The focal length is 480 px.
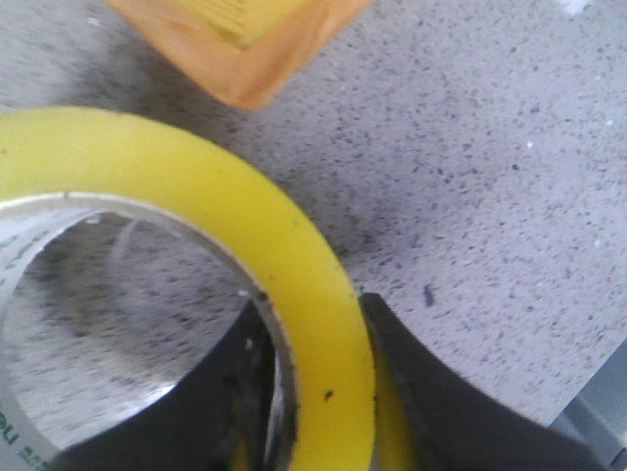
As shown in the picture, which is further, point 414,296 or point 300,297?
point 414,296

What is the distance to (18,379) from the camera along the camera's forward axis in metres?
0.18

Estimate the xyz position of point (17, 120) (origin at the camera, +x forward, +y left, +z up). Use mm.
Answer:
(83, 51, 16)

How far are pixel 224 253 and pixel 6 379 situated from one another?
12.5 centimetres

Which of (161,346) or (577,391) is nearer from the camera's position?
(161,346)

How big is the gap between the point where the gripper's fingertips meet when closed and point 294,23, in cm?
8.3

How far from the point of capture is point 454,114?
0.652 feet

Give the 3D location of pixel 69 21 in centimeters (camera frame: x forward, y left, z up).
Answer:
(17.5, 8.8, 7.0)

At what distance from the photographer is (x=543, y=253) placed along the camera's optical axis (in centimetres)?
20.8

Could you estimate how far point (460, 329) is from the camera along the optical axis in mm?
205

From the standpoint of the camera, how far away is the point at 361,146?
194 millimetres

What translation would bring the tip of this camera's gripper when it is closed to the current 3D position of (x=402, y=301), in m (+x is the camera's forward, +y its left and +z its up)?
(0.084, -0.037, -0.002)

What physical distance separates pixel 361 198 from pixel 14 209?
134 millimetres

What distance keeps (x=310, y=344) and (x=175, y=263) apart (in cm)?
11.0

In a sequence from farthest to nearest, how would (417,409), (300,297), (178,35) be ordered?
(178,35), (300,297), (417,409)

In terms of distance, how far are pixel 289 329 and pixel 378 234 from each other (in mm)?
114

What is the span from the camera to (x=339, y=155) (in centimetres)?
19.3

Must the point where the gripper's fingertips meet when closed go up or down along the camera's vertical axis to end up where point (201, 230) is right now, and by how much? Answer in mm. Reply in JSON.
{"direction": "up", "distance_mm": 31}

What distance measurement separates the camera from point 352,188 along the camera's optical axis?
19.5 cm

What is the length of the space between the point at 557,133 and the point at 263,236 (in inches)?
6.57

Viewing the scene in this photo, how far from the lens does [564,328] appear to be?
0.21 meters

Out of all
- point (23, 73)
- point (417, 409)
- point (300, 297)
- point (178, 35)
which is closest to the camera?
point (417, 409)

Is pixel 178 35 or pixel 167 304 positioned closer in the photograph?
pixel 178 35

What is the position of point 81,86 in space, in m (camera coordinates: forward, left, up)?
(0.177, 0.085, 0.047)

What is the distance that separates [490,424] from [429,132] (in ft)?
0.50

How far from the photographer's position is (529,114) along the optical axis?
0.20 metres

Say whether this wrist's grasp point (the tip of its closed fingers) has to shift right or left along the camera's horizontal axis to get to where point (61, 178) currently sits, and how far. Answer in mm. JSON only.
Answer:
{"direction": "left", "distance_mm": 42}
